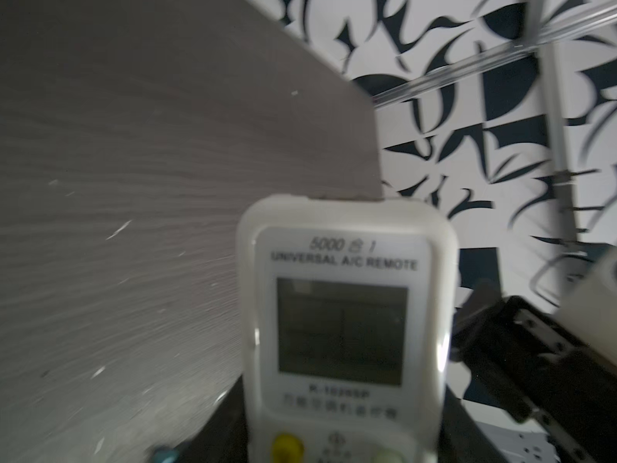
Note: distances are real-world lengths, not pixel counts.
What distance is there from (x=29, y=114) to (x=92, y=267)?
12.2 centimetres

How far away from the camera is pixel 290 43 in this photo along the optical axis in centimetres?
48.5

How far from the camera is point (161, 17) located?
309mm

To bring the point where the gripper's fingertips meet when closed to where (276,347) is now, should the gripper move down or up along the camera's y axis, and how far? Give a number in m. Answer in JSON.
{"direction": "up", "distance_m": 0.021}

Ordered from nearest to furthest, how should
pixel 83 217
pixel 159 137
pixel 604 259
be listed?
pixel 604 259 → pixel 83 217 → pixel 159 137

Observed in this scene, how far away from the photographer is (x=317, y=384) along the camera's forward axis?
64mm

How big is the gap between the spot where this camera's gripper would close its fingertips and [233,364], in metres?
0.30

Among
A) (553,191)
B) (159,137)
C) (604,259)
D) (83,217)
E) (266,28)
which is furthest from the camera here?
(553,191)

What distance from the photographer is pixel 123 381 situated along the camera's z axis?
10.47 inches

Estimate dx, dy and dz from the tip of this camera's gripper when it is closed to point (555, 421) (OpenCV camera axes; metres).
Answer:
(0.152, 0.070, 0.062)

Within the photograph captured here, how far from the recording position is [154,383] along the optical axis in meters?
0.28

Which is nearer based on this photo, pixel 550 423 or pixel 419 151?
pixel 550 423

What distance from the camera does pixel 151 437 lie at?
281 mm

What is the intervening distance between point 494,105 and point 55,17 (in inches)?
32.91

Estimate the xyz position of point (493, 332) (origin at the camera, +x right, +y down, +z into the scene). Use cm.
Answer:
(14.9, 7.6, 19.5)

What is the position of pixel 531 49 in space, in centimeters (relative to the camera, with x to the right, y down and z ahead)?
(55.2, -42.1, 56.6)

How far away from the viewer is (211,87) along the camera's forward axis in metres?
0.35

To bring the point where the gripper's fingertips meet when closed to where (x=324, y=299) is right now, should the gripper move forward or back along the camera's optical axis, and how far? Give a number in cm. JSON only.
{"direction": "back", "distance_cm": 3.6}

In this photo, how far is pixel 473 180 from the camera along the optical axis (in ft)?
2.24

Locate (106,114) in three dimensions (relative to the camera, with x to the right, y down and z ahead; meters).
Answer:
(-0.190, -0.104, 0.266)

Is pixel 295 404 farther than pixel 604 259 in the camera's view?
No

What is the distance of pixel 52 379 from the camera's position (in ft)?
0.76

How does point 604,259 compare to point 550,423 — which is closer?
point 604,259

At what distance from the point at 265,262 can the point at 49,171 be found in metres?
0.27

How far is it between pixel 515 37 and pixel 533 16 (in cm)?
9.7

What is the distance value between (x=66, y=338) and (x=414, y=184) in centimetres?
79.8

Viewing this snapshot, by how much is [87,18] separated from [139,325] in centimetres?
27.5
